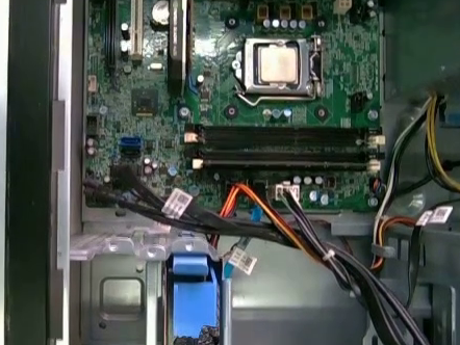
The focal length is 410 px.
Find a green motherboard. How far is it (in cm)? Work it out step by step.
Location: (233, 48)
Endpoints: (87, 75), (380, 75)
Size in the image = 380 - 87 = 293 px
Actual size ~ 24.5 cm
Distance from the camera = focal length * actual size / size in the image = 410 * 24.5 / 293 = 34.3 cm
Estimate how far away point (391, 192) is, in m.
0.34
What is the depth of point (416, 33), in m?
0.31
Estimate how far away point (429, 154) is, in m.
0.32
